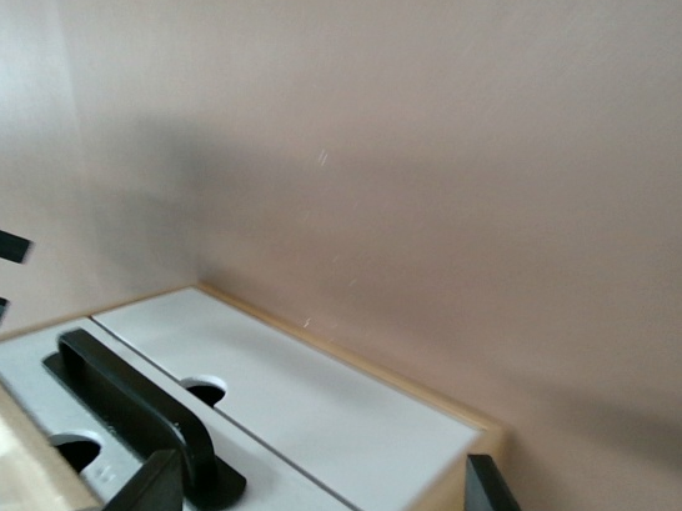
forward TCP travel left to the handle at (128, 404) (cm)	12
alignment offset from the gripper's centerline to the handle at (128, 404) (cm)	left: 12 / down: 2
